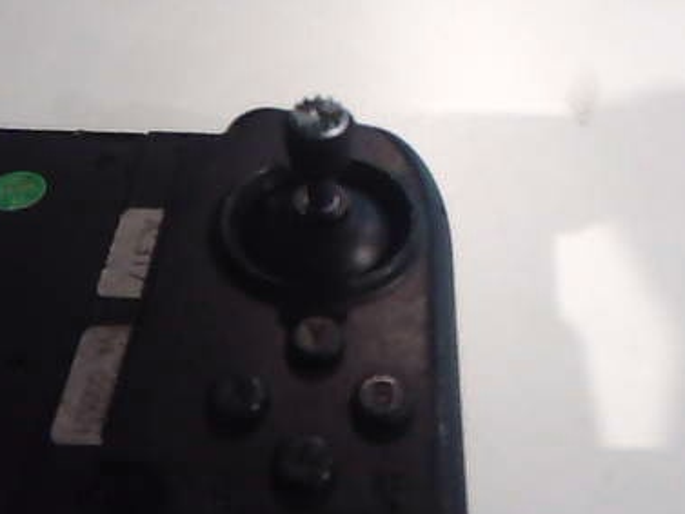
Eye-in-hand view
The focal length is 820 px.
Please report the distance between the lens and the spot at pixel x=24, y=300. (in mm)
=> 133 mm.
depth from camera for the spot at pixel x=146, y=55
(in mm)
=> 213 mm.
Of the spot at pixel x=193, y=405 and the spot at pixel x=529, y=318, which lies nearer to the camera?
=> The spot at pixel x=193, y=405.
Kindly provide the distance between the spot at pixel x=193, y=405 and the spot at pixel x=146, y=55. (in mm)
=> 130 mm.
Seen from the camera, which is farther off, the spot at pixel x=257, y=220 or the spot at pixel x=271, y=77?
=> The spot at pixel x=271, y=77.
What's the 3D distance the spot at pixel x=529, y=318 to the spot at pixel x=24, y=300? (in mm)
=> 94 mm.
